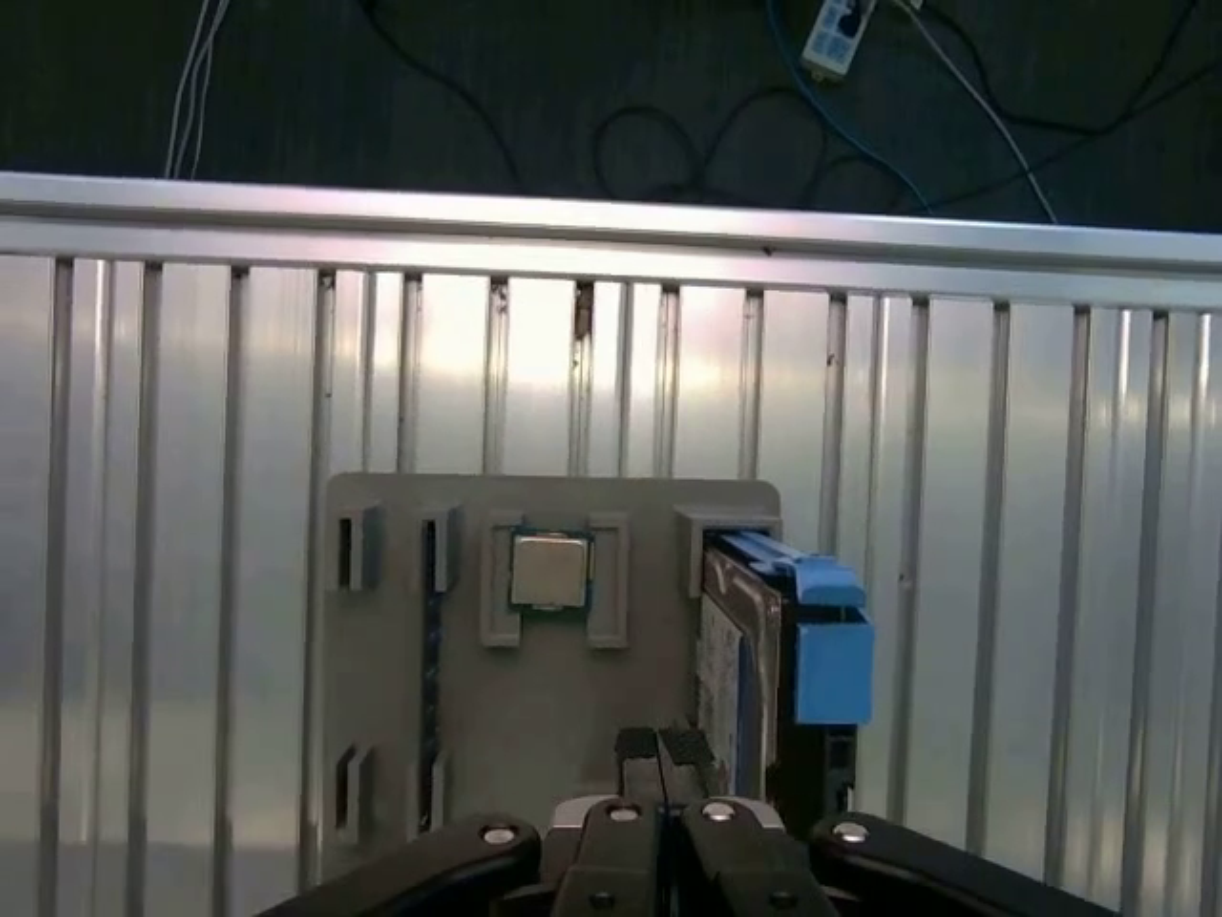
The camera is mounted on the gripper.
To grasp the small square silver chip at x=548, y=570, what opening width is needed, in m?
roughly 0.033 m
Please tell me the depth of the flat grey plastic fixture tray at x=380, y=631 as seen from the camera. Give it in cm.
The flat grey plastic fixture tray at x=380, y=631 sits about 34.4 cm away.
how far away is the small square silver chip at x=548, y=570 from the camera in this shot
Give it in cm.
33.3 cm from the camera.
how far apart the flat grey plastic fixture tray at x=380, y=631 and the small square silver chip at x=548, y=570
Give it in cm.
About 8.4 cm apart.
